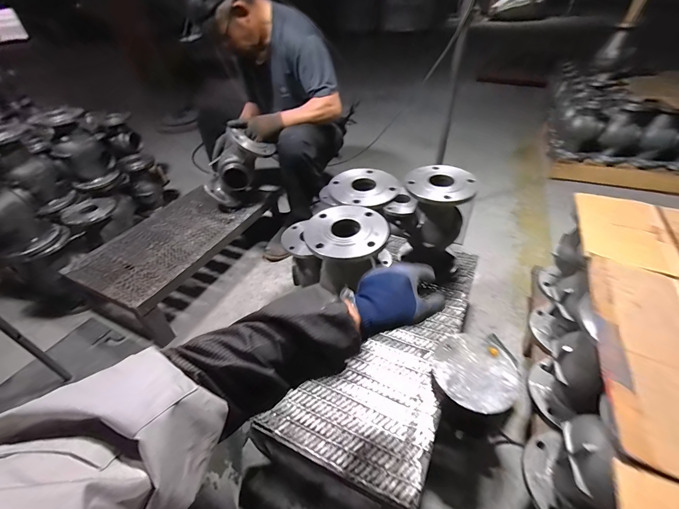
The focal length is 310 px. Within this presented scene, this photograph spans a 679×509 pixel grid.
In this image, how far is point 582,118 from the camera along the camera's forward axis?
57.66 inches

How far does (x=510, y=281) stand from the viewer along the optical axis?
1160 mm

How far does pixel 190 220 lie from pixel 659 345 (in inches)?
51.70

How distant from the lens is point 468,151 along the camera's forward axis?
1896 mm

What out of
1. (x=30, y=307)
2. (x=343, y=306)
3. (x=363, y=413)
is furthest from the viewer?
(x=30, y=307)

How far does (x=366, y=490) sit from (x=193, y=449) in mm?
413

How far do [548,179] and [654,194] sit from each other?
0.445 meters

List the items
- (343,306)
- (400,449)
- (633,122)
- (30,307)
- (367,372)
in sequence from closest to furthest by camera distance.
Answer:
(343,306), (400,449), (367,372), (30,307), (633,122)

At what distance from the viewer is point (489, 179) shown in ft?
5.387

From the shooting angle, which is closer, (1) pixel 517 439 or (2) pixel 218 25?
(1) pixel 517 439

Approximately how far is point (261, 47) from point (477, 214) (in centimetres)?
112.3

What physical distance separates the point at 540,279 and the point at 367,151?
888mm

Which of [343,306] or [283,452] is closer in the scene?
[343,306]

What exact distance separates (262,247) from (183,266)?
0.398 m

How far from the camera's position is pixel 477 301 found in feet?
3.517

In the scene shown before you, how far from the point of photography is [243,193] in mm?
1207

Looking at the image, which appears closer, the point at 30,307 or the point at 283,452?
the point at 283,452

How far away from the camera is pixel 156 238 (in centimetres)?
109.9

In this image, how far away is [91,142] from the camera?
45.61 inches

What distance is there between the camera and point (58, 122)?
1.042m

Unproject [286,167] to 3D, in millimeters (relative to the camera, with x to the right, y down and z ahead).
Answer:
(-200, -328, 1149)

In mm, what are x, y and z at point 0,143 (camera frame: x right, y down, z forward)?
(-961, -314, 871)

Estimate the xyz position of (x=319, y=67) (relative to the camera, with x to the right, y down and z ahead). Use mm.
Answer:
(-65, -627, 1026)
